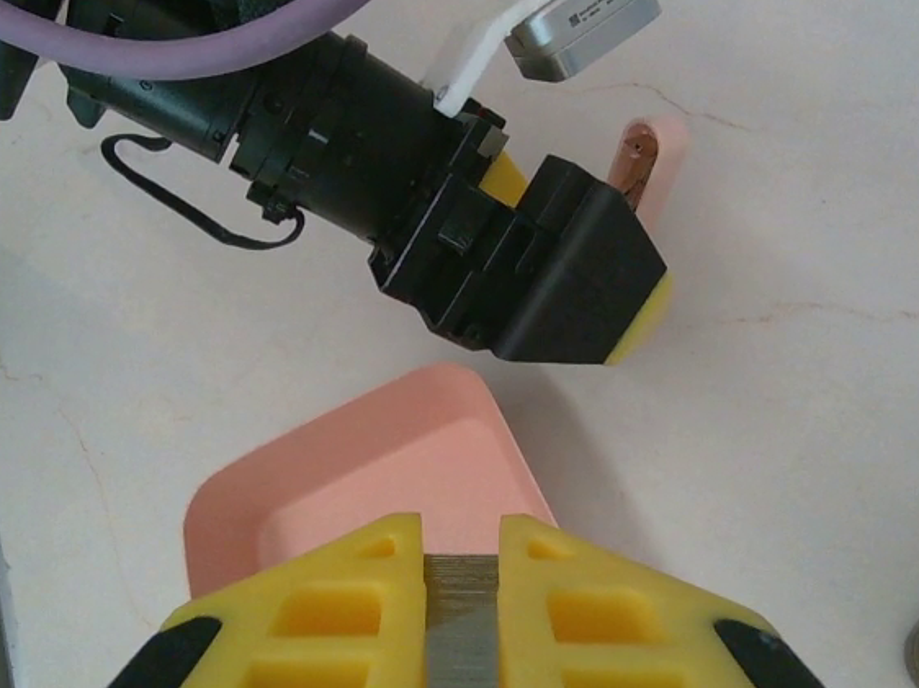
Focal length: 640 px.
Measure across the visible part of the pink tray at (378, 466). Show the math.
True size ~ 13.4 cm
Opposite edges: (190, 593), (510, 433)
Apparent size = sqrt((510 - 190)**2 + (593 - 433)**2) = 358 px
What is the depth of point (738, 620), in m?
0.064
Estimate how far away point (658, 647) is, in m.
0.059
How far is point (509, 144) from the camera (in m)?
0.357
